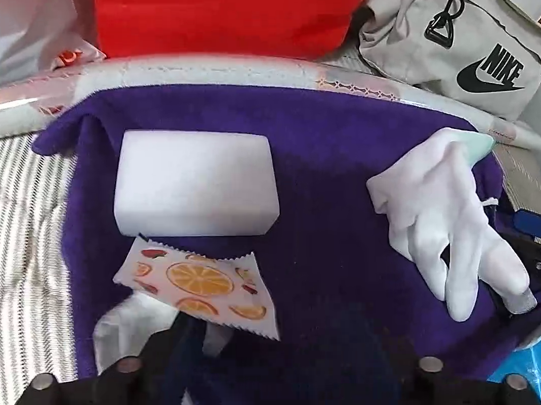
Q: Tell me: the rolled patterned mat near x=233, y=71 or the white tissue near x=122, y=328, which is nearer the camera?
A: the white tissue
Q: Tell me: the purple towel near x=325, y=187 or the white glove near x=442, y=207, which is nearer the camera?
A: the white glove
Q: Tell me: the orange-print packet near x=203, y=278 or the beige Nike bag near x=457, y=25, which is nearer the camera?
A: the orange-print packet
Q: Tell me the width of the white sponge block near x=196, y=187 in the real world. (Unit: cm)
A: 5.5 cm
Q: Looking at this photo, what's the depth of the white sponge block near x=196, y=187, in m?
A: 0.144 m
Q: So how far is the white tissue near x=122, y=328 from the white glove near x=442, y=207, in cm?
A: 18.4 cm
